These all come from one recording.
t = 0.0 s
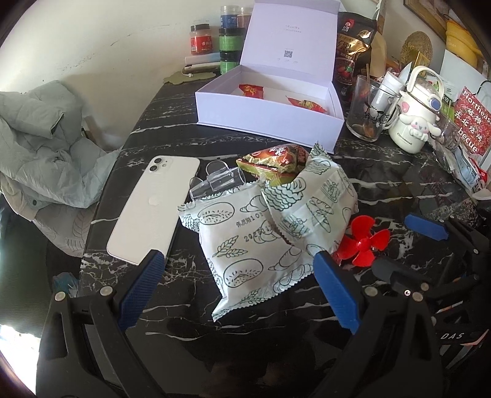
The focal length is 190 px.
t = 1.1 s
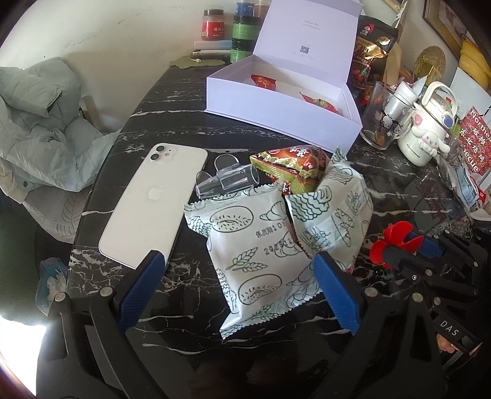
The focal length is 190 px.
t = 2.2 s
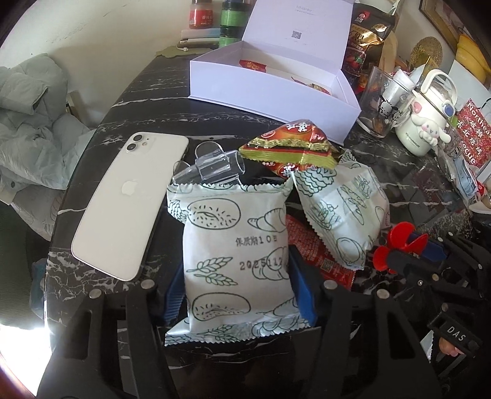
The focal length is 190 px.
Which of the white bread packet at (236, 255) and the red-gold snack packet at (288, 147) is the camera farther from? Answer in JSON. {"answer": "red-gold snack packet"}
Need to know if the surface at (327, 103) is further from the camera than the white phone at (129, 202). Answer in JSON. {"answer": true}
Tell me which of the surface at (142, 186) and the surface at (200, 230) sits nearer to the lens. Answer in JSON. {"answer": "surface at (200, 230)"}
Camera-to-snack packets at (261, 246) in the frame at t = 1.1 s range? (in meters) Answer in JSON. {"answer_m": 0.109}
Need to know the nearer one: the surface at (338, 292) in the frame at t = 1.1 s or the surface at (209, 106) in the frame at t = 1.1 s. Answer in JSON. {"answer": "surface at (338, 292) in the frame at t = 1.1 s"}
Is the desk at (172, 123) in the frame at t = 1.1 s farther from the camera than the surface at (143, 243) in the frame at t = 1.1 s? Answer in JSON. {"answer": true}
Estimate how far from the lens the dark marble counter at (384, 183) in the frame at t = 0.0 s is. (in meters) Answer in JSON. {"answer_m": 0.221}
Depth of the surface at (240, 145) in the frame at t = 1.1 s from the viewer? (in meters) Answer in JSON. {"answer_m": 0.229}
